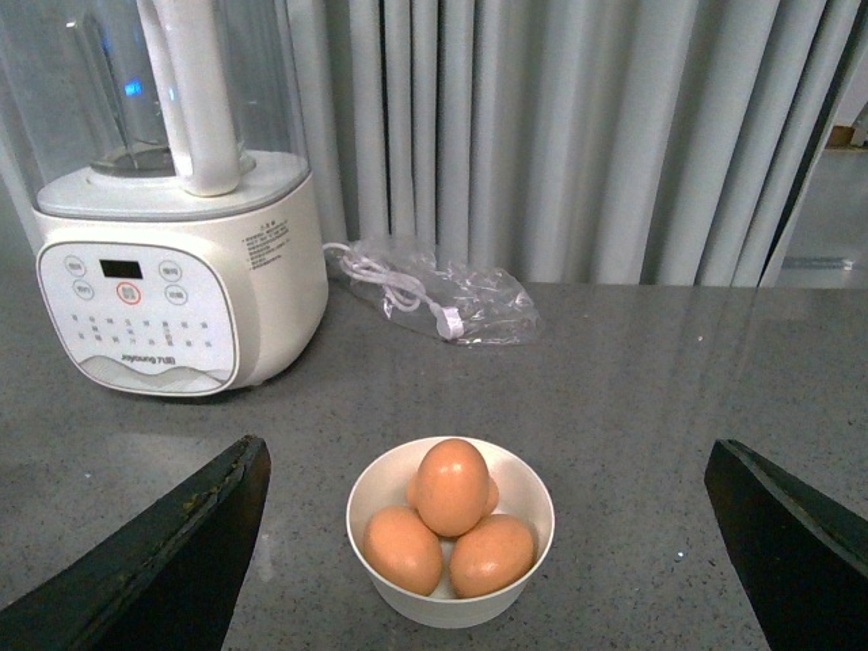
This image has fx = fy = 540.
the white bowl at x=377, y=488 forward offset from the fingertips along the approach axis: 6.6 in
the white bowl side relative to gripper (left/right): left
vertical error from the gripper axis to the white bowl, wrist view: 7.2 in down
